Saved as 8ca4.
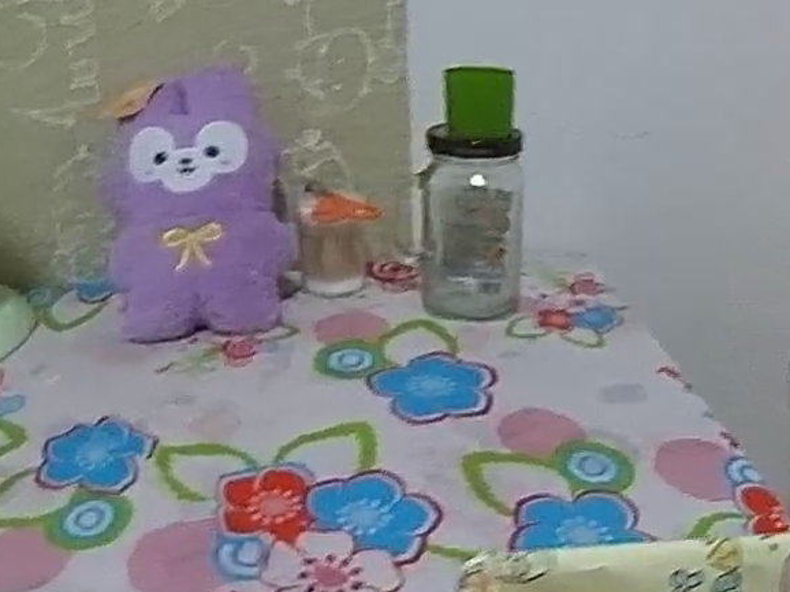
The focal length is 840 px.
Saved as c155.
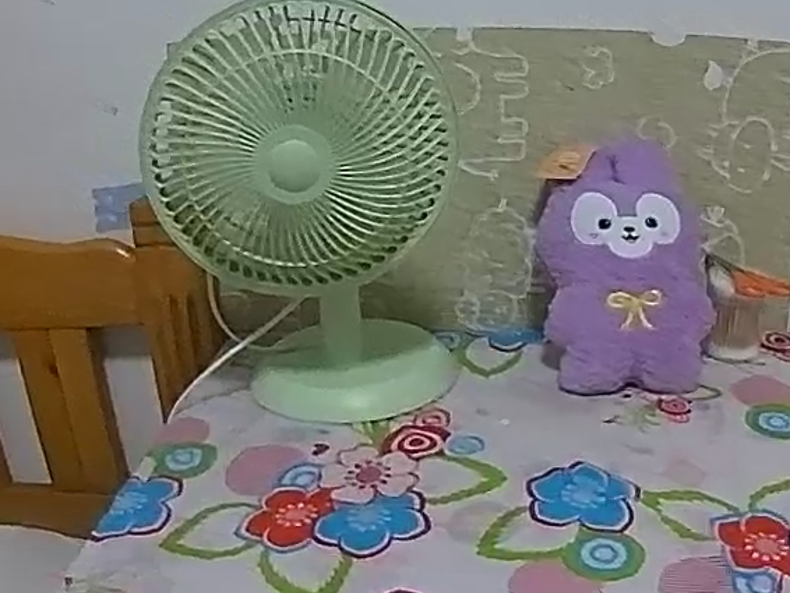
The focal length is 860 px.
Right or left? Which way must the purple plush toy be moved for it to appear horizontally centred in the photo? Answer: left
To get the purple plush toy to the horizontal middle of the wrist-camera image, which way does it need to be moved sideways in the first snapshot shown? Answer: right
